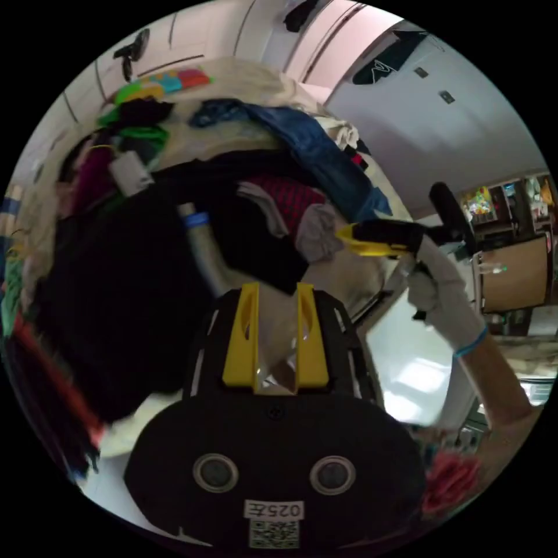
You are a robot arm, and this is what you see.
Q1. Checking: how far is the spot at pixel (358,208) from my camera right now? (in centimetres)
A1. 40.0 centimetres

